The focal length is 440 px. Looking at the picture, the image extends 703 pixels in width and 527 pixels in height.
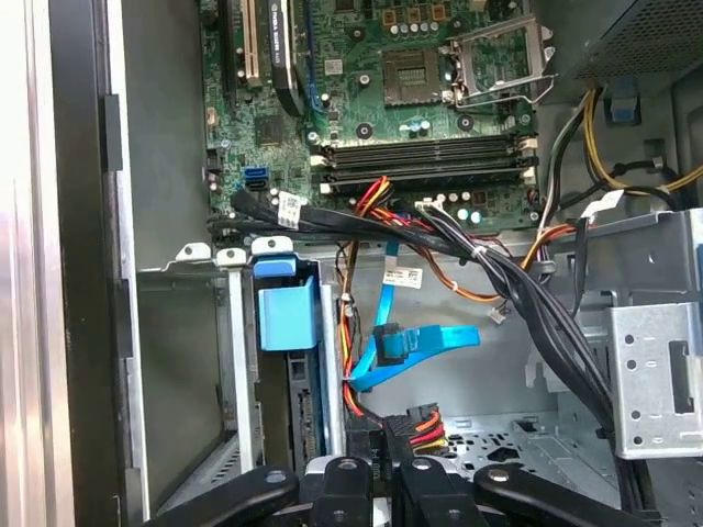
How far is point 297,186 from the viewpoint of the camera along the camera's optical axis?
327 mm

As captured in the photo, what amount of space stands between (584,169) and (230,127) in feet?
0.884

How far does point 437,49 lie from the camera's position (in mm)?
323

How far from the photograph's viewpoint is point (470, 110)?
322mm

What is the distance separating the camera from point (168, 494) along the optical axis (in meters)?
0.225

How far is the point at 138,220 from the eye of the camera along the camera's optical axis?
0.713 feet

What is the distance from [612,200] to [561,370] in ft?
0.318

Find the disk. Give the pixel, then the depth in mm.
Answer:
(288,313), 184 mm

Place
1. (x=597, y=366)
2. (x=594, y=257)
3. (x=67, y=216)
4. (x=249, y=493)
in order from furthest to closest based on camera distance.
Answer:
(x=594, y=257) > (x=597, y=366) > (x=67, y=216) > (x=249, y=493)

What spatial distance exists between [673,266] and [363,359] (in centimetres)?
16.4

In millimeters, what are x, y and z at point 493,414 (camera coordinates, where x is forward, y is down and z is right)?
(332, 112, 111)

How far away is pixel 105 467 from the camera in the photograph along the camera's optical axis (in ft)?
0.553

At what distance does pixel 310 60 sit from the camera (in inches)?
12.26

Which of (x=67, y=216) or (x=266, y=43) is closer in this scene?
(x=67, y=216)

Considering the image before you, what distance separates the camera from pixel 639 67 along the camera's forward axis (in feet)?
0.911

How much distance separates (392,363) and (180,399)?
131 mm

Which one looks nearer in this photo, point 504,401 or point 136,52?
point 136,52

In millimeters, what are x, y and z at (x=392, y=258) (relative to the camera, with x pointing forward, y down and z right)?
(279, -6, 28)
